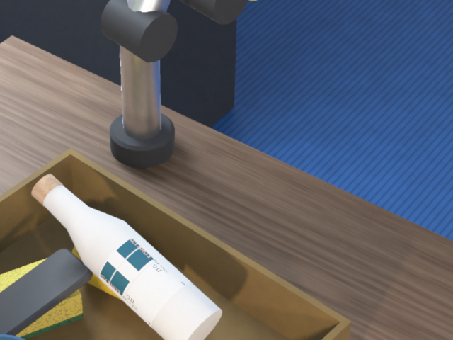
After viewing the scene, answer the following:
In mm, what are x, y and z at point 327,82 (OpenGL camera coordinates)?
(237, 206, -3141)

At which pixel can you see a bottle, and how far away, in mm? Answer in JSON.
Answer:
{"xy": [131, 266], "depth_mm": 1321}

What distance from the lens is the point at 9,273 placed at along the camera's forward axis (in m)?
1.428

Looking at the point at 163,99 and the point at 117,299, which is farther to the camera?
the point at 163,99

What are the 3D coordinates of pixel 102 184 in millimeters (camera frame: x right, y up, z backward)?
(-139, -16, -1506)

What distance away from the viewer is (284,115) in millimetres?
3045

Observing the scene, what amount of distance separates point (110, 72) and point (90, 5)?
15.0cm

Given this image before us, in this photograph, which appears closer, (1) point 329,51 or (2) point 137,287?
(2) point 137,287

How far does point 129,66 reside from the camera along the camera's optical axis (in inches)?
60.35

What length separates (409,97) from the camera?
3.105 metres

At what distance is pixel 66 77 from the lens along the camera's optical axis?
1747 millimetres

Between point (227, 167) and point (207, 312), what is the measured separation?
34.7 cm

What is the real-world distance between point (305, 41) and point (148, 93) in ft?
5.710

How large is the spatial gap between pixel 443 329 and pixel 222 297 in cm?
24.0

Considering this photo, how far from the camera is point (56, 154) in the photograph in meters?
1.633

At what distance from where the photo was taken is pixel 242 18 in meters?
3.330

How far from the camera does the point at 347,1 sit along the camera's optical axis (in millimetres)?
3395

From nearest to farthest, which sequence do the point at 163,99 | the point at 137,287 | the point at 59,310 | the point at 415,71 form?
the point at 137,287
the point at 59,310
the point at 163,99
the point at 415,71
